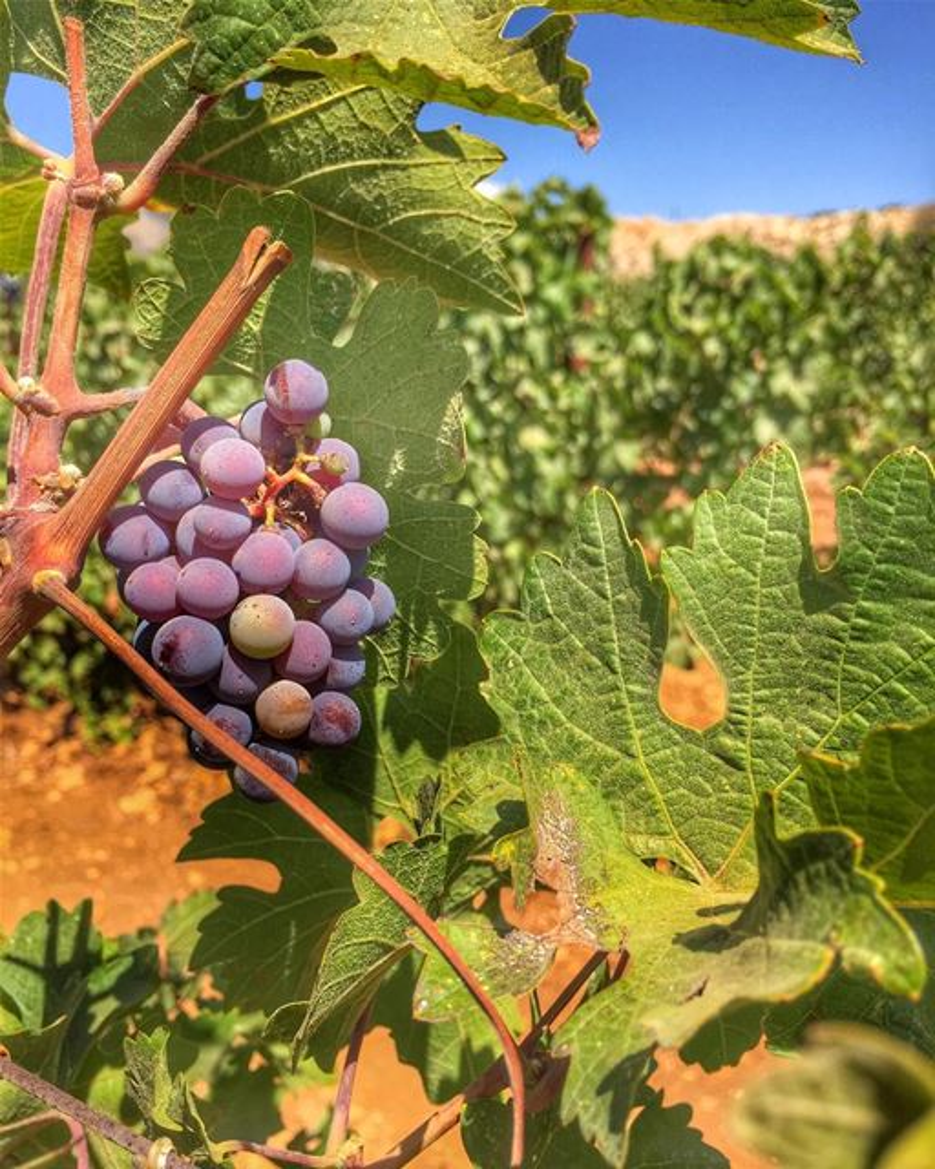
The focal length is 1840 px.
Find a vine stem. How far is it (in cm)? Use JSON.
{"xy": [347, 1084], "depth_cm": 42.7}
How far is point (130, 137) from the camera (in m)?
0.431
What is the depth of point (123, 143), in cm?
43.3
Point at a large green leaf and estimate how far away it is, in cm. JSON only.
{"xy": [364, 950], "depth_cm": 37.9}
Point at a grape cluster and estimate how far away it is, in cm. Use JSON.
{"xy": [256, 572], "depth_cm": 37.6}
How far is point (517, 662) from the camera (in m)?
0.406
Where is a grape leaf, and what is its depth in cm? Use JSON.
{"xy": [280, 919], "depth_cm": 49.4}
